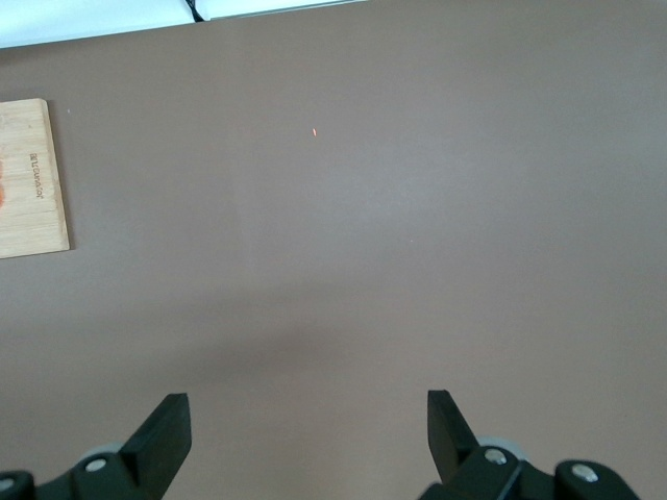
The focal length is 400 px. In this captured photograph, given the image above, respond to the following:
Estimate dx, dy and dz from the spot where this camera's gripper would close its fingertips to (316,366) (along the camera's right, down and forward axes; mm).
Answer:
(-21, 126, 491)

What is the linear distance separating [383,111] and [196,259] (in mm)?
378

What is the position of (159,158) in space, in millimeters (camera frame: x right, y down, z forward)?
(-280, -148, 638)

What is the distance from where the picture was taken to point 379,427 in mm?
659

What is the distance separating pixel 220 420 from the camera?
660 mm

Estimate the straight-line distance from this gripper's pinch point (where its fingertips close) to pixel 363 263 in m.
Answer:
0.487

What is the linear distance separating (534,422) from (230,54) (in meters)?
0.769

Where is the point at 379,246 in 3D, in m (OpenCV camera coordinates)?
(0.070, -0.008, 0.644)

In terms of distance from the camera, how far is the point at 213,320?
0.651 m

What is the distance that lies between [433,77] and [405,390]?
0.501m

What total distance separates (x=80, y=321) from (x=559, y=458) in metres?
0.818

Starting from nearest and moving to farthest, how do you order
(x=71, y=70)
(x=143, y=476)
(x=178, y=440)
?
(x=143, y=476) < (x=178, y=440) < (x=71, y=70)

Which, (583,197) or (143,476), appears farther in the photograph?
(583,197)

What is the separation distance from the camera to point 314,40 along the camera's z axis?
0.628 meters

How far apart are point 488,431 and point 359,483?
0.230m

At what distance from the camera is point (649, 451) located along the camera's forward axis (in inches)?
25.95

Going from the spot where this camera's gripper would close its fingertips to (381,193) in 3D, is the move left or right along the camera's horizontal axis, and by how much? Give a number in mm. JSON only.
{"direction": "right", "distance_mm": 83}

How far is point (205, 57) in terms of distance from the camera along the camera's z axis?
630 mm

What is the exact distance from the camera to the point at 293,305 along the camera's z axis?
0.649 m

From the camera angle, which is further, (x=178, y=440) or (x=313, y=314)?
(x=313, y=314)

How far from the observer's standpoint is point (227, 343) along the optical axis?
653 mm

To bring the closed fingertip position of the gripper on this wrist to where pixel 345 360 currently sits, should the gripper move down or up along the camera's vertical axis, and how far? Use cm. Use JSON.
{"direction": "down", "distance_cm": 11.7}

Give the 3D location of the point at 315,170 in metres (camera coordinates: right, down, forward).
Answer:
(-0.033, -0.129, 0.638)

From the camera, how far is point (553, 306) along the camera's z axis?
64.8 centimetres

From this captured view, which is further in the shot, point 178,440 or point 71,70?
point 71,70

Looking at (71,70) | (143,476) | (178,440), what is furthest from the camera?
(71,70)

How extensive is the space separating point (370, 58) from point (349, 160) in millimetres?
163
